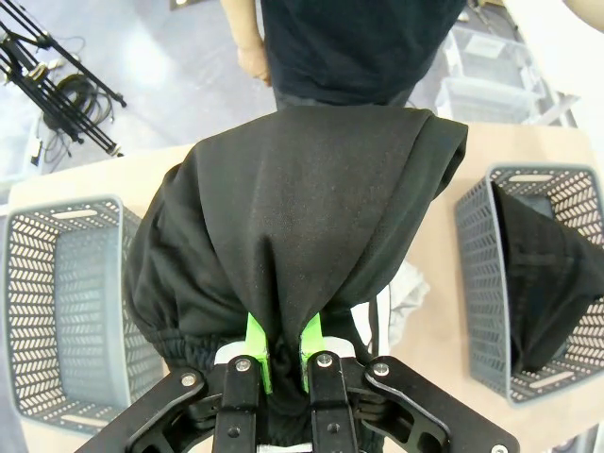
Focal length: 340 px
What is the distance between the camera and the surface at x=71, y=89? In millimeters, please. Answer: 1511
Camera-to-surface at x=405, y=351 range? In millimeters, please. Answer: 452
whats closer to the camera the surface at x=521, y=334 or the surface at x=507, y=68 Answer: surface at x=521, y=334
